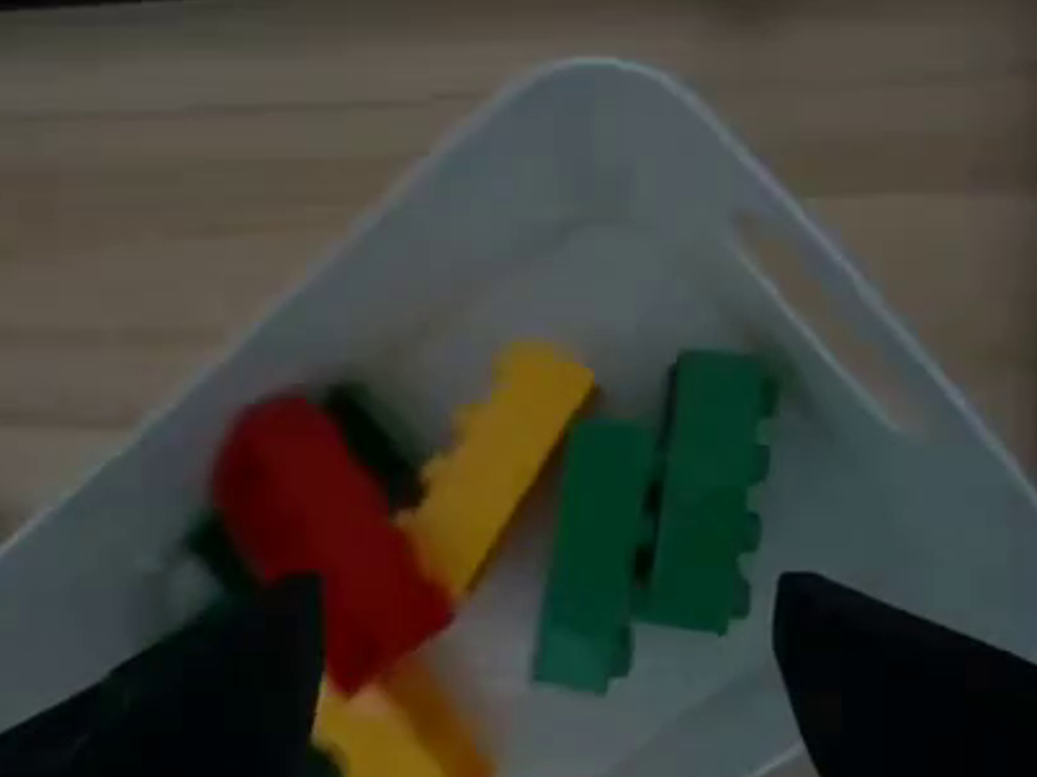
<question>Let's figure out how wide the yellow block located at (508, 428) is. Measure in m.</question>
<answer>0.021 m.</answer>
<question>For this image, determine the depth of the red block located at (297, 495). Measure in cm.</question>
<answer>19.0 cm.</answer>
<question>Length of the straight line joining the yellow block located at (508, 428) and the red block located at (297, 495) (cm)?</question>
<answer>5.2 cm.</answer>
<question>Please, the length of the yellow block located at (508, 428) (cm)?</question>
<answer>6.1 cm.</answer>
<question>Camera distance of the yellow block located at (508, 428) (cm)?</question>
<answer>20.0 cm.</answer>
